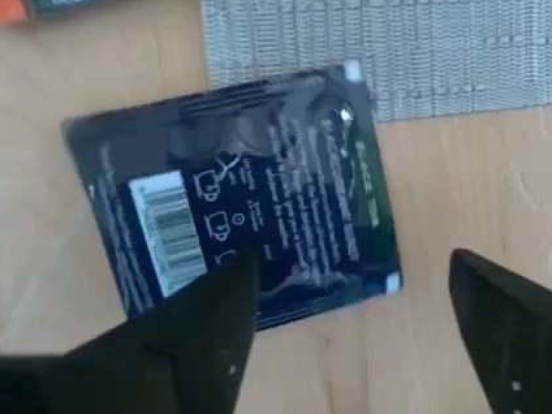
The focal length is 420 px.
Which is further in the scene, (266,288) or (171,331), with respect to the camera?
(266,288)

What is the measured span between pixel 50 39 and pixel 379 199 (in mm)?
79

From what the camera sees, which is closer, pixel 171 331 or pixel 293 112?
pixel 171 331

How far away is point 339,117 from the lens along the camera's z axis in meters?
0.099

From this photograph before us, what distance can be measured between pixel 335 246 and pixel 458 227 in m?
0.035

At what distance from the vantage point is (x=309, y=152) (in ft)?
0.322

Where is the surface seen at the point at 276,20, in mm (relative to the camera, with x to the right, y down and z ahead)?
(0, -42, 96)

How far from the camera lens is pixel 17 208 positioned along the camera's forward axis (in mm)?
96

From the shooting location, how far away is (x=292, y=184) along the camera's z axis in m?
0.098

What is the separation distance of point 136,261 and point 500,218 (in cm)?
9.1

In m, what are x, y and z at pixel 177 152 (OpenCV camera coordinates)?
(-0.021, -0.012, 0.094)

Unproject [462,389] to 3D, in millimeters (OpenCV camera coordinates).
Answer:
(52, 51, 113)

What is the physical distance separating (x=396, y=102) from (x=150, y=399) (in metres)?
0.082

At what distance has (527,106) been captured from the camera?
4.13 inches

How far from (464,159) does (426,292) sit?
36 mm

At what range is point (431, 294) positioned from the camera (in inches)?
4.28

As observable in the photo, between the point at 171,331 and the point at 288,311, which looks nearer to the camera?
the point at 171,331

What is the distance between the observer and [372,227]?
10.1 centimetres

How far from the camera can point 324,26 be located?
97 mm

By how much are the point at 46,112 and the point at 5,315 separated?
0.146 feet

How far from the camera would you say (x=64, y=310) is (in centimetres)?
10.0
